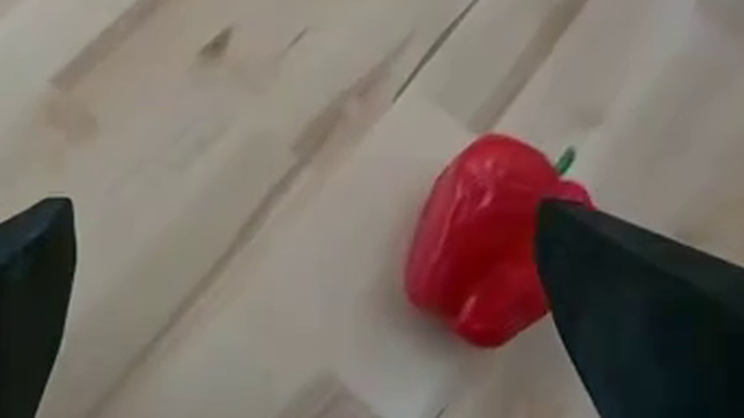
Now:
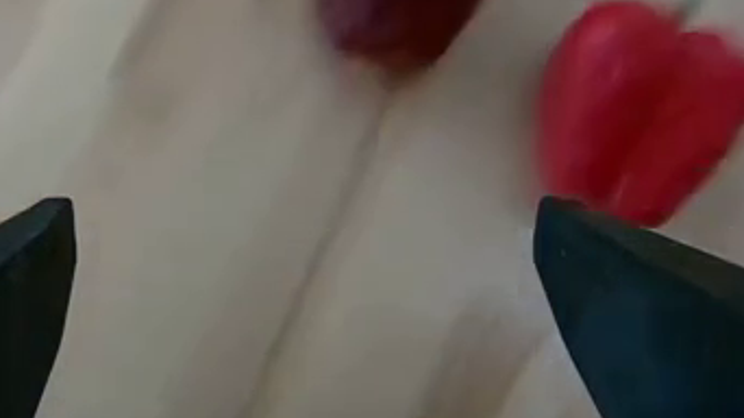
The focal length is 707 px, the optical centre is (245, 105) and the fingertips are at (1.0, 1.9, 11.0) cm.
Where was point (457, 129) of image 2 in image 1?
[340, 228]
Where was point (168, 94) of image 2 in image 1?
[95, 119]
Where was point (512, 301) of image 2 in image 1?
[351, 388]
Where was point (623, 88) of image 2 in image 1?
[490, 216]
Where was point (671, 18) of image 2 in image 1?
[548, 164]
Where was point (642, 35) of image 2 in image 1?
[518, 174]
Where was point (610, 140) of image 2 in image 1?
[467, 262]
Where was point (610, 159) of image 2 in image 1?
[464, 279]
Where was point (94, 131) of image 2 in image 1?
[15, 132]
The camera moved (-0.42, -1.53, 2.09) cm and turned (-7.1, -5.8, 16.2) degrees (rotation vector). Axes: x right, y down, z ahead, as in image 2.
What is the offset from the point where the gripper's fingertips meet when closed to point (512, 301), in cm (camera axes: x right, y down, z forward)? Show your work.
Same point in image 1: (351, 388)
Lens distortion: small
With the camera's turn undone = (351, 388) rotated by (7.1, 5.8, -16.2) degrees = (482, 248)
Shift in y = 248 - 301 = -53 px
Pixels from centre = 248 - 105 = 143 px
Depth = (focal length * move down - pixels from centre * move ahead) / shift = (707 * (-1.53) - 143 * 2.09) / (-53) = (-1081.71 - 298.87) / (-53) = -1380.58 / (-53) = 26.0 cm
Right of the camera = (x - centre x) * depth / focal length = (512 - 245) * 26.0 / 707 = 9.8 cm
Down from the camera = (y - centre y) * depth / focal length = (301 - 105) * 26.0 / 707 = 7.2 cm
Offset = (right, down, depth) - fingertips = (9.8, 7.2, 26.0) - (1.0, 1.9, 11.0) = (8.8, 5.3, 15.0) cm
Would closing now pinch that exact spot? no
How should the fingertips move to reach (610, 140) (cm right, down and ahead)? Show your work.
Same point in image 1: (467, 262)
Lens distortion: small
With the camera's turn undone = (467, 262) rotated by (7.1, 5.8, -16.2) degrees = (568, 98)
Shift in x = 568 - 610 = -42 px
Pixels from centre = 568 - 245 = 323 px
Depth = (focal length * move right - pixels from centre * move ahead) / shift = (707 * (-0.42) - 323 * 2.09) / (-42) = (-296.94 - 675.07) / (-42) = -972.01 / (-42) = 23.1 cm
Right of the camera = (x - centre x) * depth / focal length = (610 - 245) * 23.1 / 707 = 11.9 cm
Down from the camera = (y - centre y) * depth / focal length = (140 - 105) * 23.1 / 707 = 1.1 cm
Offset = (right, down, depth) - fingertips = (11.9, 1.1, 23.1) - (1.0, 1.9, 11.0) = (10.9, -0.8, 12.1) cm
Would closing now pinch that exact spot? no
